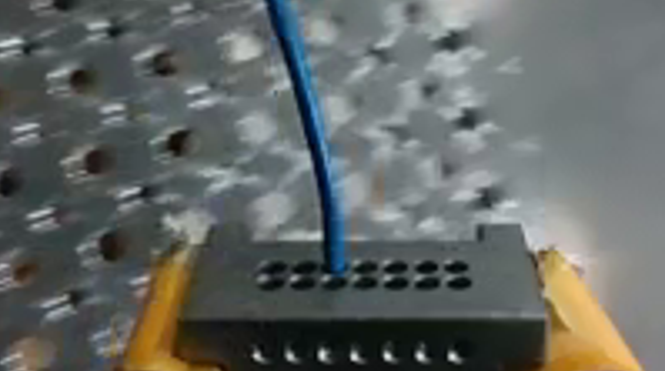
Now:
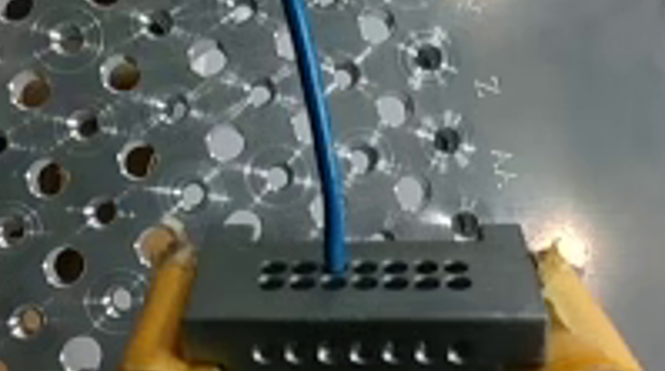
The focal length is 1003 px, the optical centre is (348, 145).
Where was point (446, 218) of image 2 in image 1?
hidden
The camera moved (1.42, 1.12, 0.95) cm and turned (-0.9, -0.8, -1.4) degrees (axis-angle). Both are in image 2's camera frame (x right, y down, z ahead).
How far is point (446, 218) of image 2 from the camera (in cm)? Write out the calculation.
In image 1: hidden, so can't triangulate
Estimated depth ~ 23.3 cm
